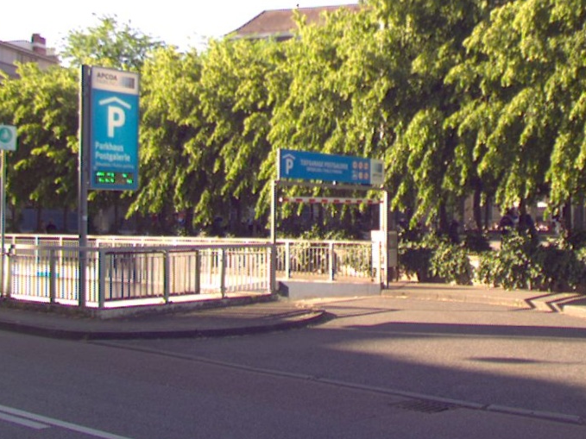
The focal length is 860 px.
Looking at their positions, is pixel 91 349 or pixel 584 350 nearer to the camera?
pixel 584 350

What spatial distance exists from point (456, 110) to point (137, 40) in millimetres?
40299

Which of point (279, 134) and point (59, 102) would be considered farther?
point (59, 102)

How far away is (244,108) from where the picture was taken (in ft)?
87.1

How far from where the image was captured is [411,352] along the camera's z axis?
1072 centimetres

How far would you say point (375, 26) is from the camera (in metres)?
22.7

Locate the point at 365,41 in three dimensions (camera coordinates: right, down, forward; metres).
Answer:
(1.87, -4.42, 21.95)

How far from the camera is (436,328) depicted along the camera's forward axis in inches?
507

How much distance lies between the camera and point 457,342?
1139cm

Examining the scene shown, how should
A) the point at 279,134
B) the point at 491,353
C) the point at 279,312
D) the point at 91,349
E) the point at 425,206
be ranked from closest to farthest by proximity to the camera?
the point at 491,353 < the point at 91,349 < the point at 279,312 < the point at 425,206 < the point at 279,134

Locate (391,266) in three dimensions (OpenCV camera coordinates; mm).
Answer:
(2445, 1114, 21173)

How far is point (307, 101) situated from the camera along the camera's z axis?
22103 mm

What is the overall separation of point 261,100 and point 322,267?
18.5ft

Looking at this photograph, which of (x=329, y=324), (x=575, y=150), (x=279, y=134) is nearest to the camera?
(x=329, y=324)

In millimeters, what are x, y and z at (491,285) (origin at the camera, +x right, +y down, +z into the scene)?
(4440, 1430, 19216)

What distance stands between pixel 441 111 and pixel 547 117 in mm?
3309

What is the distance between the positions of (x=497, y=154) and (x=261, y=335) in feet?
23.4

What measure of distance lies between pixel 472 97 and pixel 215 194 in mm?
11345

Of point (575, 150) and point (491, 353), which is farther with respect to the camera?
point (575, 150)

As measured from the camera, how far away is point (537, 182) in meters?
17.2

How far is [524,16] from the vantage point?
55.8 ft

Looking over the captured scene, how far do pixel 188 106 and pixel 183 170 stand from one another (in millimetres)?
2136

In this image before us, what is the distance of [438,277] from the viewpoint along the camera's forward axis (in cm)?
2067
